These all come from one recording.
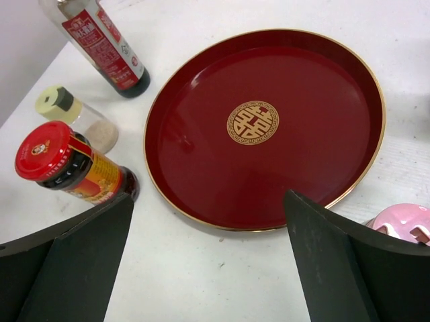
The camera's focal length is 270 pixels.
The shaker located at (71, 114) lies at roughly 34.8 centimetres from the camera.
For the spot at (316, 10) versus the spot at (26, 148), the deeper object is the spot at (316, 10).
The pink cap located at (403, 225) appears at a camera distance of 16.4 centimetres.
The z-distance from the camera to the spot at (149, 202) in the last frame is 35.3 centimetres.
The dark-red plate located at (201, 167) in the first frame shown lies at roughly 34.7 centimetres from the camera.
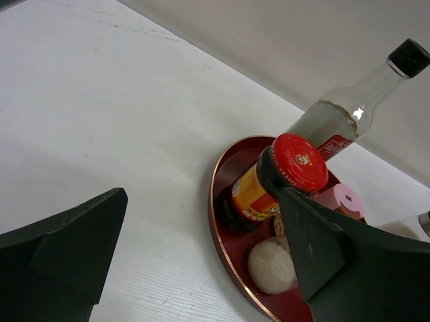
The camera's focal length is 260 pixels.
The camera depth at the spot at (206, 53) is 56.5 centimetres.
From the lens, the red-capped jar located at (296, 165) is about 24.9 centimetres away.
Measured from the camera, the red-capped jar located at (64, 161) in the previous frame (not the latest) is 24.9 centimetres away.
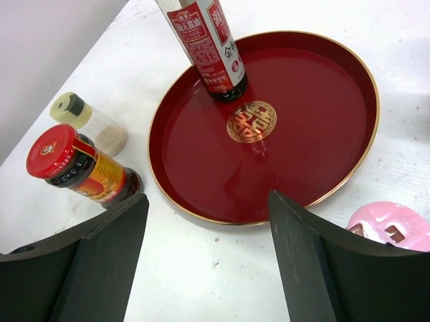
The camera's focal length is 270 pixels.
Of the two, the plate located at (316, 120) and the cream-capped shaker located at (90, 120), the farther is the cream-capped shaker.
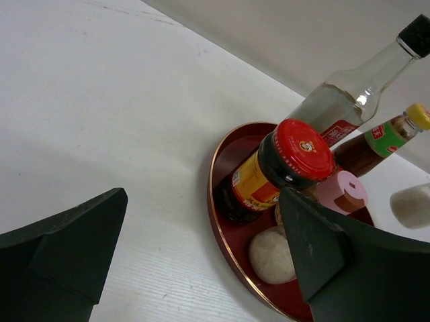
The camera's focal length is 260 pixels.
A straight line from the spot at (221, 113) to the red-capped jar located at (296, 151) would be 22.2 centimetres long.
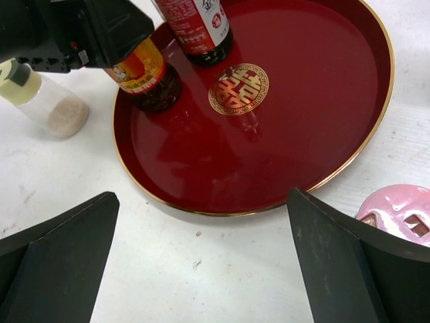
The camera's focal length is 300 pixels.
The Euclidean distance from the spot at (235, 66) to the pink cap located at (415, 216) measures 26.2 centimetres.
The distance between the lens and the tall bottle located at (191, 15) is 29.9 centimetres.
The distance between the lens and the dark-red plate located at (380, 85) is 27.4 centimetres.
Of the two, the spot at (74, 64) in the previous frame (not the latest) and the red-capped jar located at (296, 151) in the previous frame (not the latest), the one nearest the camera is the red-capped jar located at (296, 151) in the previous frame (not the latest).
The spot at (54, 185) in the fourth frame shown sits 25.8 centimetres from the camera.
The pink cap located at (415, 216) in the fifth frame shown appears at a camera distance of 14.3 centimetres.
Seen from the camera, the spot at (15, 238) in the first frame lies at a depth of 39.3 centimetres.
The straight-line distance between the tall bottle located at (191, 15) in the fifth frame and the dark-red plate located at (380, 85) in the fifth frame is 19.1 centimetres.
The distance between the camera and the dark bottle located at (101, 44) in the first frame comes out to 35.8 centimetres.
